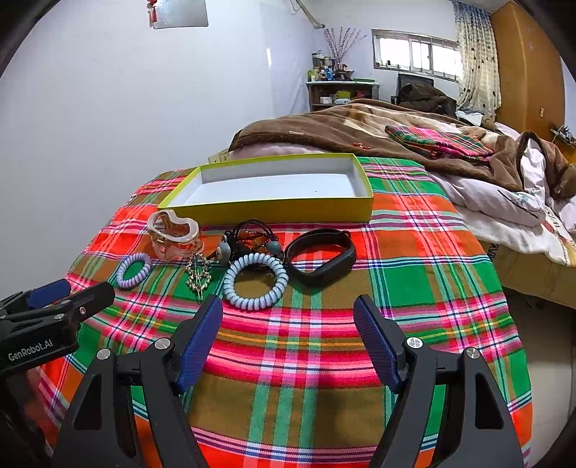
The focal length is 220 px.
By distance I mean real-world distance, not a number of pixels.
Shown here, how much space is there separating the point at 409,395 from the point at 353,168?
342mm

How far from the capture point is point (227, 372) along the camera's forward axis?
131 millimetres

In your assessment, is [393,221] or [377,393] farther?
[393,221]

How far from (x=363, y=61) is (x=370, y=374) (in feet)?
9.377

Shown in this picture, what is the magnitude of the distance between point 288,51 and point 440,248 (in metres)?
2.237

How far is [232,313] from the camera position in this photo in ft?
0.553

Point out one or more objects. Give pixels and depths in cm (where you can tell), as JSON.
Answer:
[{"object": "empty box", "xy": [270, 211], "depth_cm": 24.9}, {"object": "black band", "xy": [320, 257]}, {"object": "plaid cloth", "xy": [288, 360], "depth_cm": 13.7}]

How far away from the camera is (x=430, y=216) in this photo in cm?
23.9

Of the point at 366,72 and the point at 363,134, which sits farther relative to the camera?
the point at 366,72

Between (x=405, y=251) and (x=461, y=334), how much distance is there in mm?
102

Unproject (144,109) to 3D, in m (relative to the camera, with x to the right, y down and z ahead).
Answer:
(-0.681, -0.635, 0.757)

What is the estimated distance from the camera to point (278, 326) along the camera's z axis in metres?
0.159

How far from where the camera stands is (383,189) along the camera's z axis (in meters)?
0.300

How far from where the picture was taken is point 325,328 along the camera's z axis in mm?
154

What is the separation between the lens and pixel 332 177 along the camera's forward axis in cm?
33.9

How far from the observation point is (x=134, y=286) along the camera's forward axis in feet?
0.679

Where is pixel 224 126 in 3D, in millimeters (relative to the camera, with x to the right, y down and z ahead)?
(-400, -743, 1249)

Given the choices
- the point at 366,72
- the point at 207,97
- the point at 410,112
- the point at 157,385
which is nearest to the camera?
the point at 157,385
